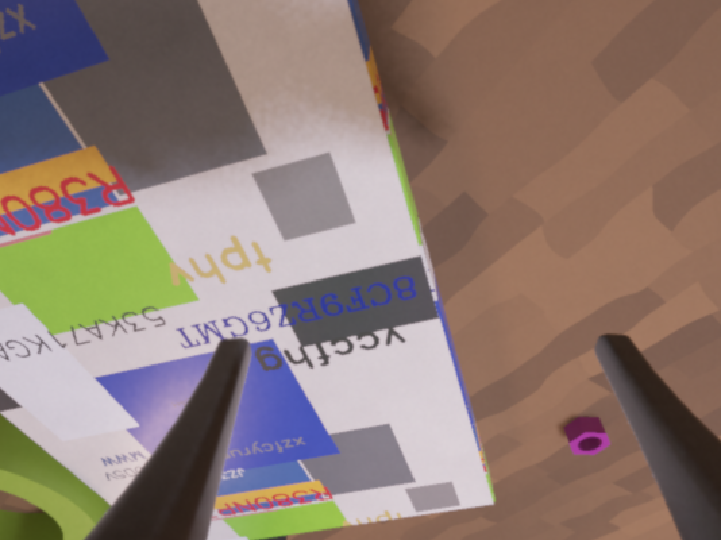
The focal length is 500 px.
distance from camera to the book at pixel (x=193, y=224): 14.1 cm
farther one between the nut at pixel (x=586, y=429) and the spot at pixel (x=700, y=316): the nut at pixel (x=586, y=429)
depth to the spot at pixel (x=299, y=450): 20.5 cm
the spot at pixel (x=493, y=277) or the spot at pixel (x=338, y=50) in front: the spot at pixel (x=338, y=50)
line length the book at pixel (x=193, y=224) to the spot at pixel (x=663, y=2): 13.3 cm
